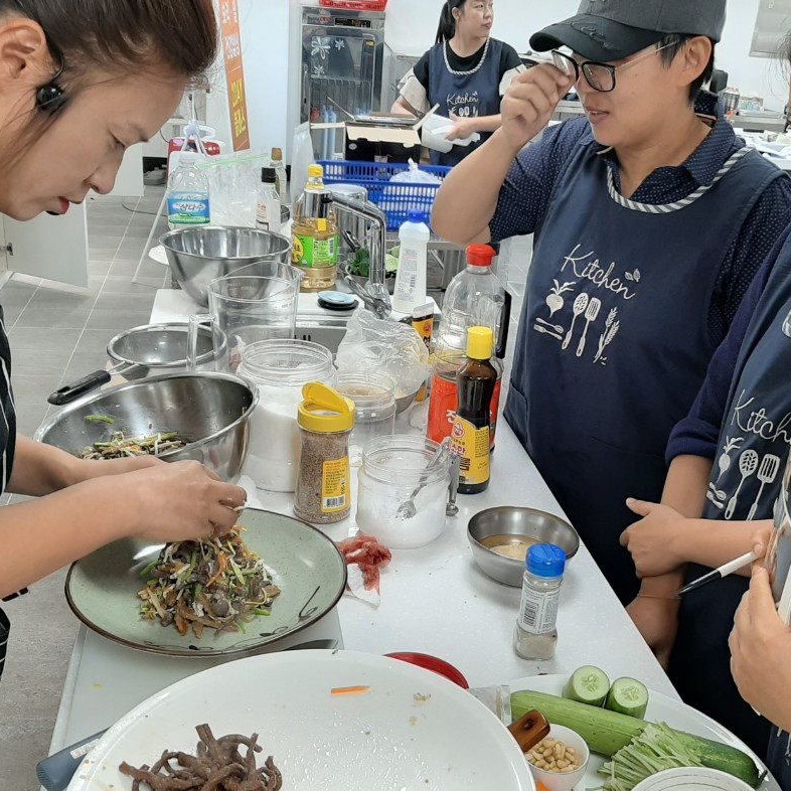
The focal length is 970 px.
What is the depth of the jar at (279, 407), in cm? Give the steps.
Edges: (313, 342), (260, 489)
Actual size ≈ 21.6 cm
Apparent size = sqrt((313 - 260)^2 + (489 - 342)^2) = 156 px
Distance = focal length * actual size / apparent size = 970 * 21.6 / 156 = 134.3 cm
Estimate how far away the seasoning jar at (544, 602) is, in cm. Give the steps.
Edges: (547, 543), (533, 660)
Actual size ≈ 12.4 cm
Apparent size = sqrt((547 - 533)^2 + (660 - 543)^2) = 118 px
Distance = focal length * actual size / apparent size = 970 * 12.4 / 118 = 101.9 cm
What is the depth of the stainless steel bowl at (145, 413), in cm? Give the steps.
Edges: (40, 429), (243, 465)
Actual size ≈ 26.9 cm
Apparent size = sqrt((243 - 40)^2 + (465 - 429)^2) = 206 px
Distance = focal length * actual size / apparent size = 970 * 26.9 / 206 = 126.7 cm
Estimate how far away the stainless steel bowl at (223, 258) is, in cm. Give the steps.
Edges: (167, 261), (290, 261)
Actual size ≈ 26.4 cm
Apparent size = 290 - 167 = 123 px
Distance = focal length * actual size / apparent size = 970 * 26.4 / 123 = 208.2 cm
